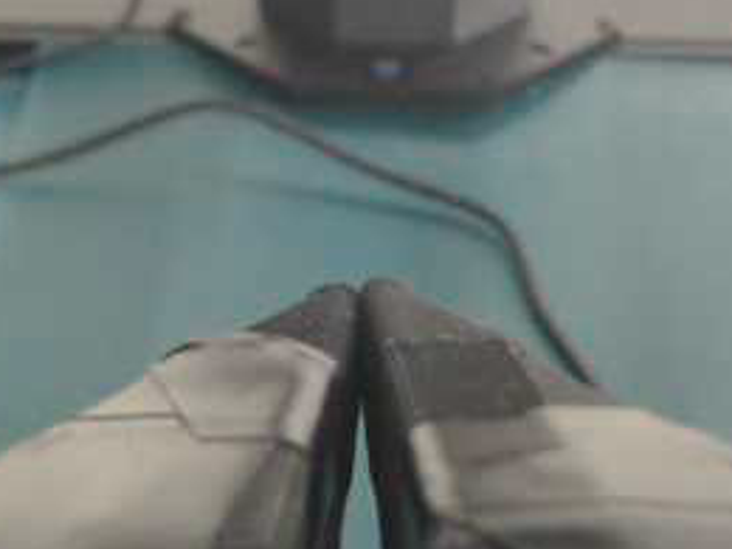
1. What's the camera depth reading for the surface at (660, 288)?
Roughly 25.5 in
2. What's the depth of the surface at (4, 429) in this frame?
Roughly 22.9 in
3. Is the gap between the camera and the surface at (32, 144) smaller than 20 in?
Nope
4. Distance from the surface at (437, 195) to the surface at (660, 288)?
Roughly 3.9 in
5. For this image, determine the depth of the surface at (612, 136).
Roughly 29.1 in
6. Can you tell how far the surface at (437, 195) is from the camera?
Roughly 27.4 in
